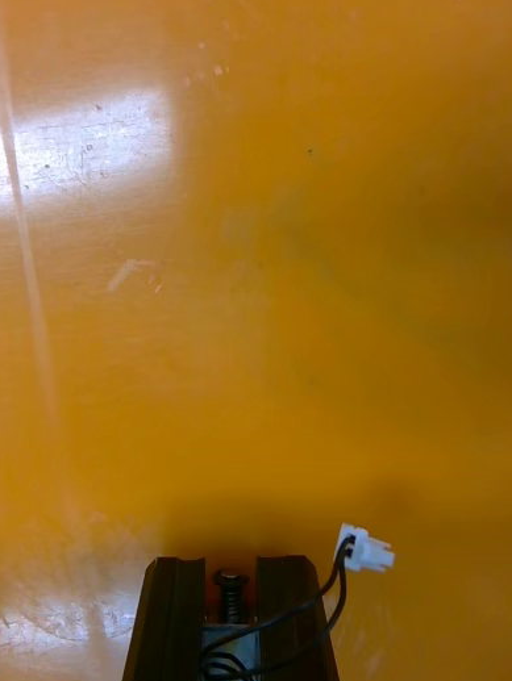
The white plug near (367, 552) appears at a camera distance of ten centimetres.
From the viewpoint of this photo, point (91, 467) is ten centimetres away.
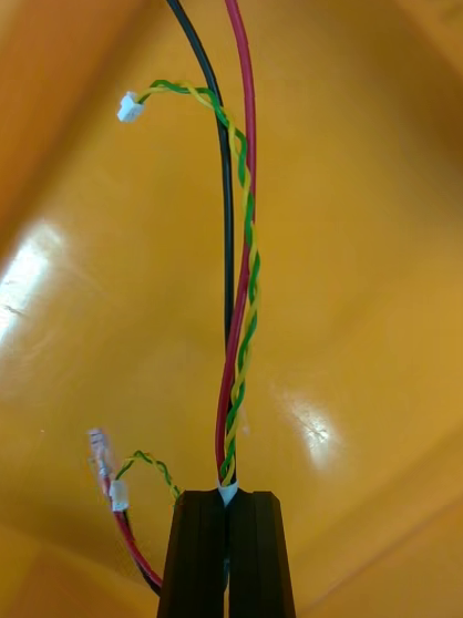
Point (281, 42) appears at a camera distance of fourteen centimetres.
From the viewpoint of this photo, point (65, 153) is sixteen centimetres away.
